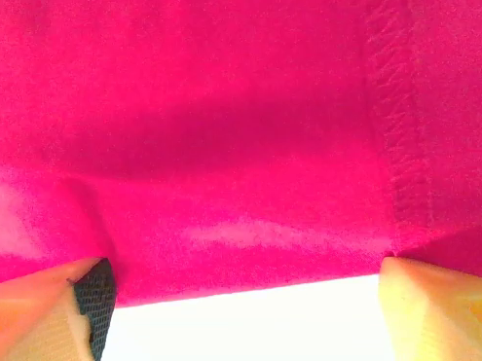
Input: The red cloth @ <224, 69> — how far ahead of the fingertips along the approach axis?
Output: 1.0cm.
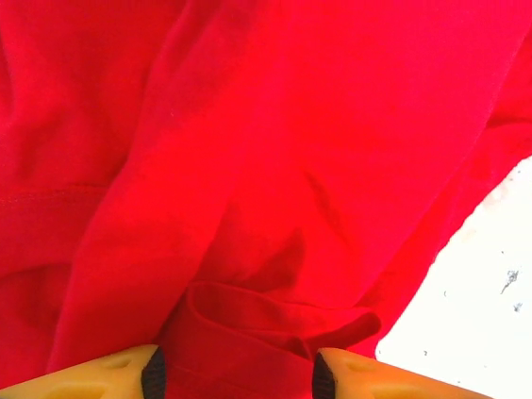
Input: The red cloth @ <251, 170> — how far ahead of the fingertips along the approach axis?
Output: 4.9cm.
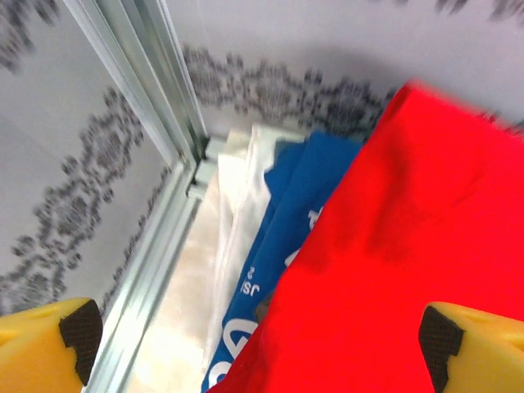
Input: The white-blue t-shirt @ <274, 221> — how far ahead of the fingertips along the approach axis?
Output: 12.6cm.
